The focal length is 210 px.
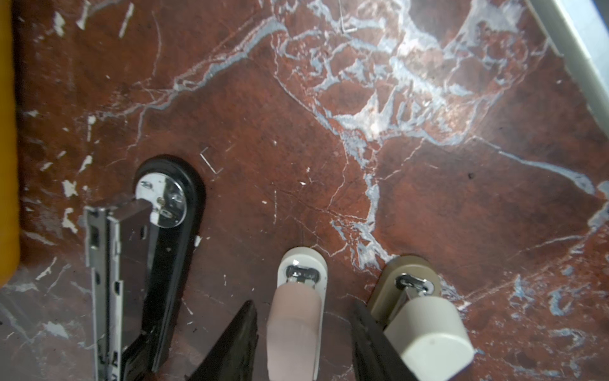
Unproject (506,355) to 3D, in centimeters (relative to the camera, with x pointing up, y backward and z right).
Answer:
(-9.0, -12.4, 11.8)

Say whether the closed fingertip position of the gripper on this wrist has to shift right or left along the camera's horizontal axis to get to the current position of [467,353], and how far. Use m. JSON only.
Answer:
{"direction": "right", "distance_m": 0.060}

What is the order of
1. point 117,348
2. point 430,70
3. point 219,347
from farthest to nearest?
point 117,348
point 430,70
point 219,347

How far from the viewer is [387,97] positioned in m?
0.093

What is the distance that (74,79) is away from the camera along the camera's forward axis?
4.27 inches

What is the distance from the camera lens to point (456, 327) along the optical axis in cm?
7.9

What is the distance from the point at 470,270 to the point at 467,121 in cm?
7.2

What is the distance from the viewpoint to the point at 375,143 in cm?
10.0

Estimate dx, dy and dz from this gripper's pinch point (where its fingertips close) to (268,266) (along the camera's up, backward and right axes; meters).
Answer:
(0.008, -0.033, -0.020)

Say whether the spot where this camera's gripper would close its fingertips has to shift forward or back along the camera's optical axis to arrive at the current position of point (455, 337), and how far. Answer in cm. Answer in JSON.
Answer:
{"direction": "back", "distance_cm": 1.8}

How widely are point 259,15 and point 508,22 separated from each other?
9.7 centimetres

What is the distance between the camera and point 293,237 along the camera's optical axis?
119 millimetres

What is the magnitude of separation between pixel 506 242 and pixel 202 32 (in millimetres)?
171

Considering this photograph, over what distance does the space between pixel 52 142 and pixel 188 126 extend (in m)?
0.085

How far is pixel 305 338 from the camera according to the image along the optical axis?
3.35 inches

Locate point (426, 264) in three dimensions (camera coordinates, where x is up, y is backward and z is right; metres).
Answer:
(-0.036, -0.108, 0.062)

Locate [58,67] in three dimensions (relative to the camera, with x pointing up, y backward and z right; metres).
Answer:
(0.058, -0.108, -0.124)

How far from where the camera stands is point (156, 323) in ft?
0.454

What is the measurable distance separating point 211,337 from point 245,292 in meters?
0.049

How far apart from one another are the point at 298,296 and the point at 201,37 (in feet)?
0.375

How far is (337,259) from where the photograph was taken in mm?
120

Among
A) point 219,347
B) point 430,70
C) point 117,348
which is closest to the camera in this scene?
point 219,347

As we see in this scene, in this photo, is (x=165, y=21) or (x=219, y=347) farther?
(x=165, y=21)

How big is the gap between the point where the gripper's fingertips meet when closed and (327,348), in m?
0.067

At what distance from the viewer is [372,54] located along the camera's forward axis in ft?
0.293

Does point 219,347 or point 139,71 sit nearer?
point 219,347

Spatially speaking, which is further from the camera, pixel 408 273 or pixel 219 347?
pixel 408 273
